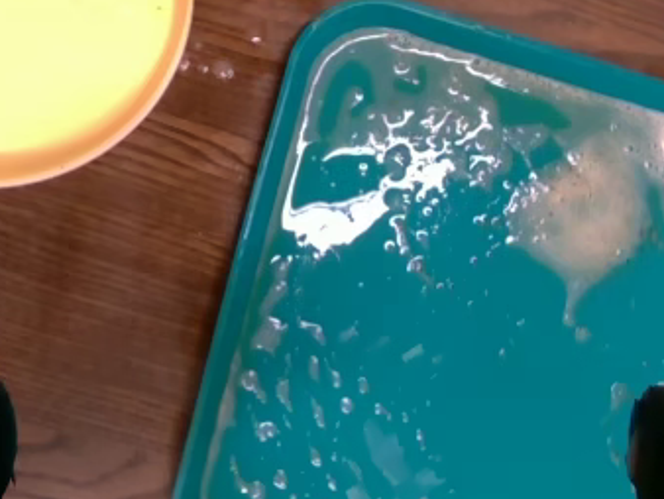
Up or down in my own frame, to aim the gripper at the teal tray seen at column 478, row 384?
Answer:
down
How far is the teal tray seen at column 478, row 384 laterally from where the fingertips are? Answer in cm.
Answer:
right 8.1 centimetres
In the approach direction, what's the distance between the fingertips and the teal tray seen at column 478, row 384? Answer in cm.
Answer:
approx. 18.4 centimetres
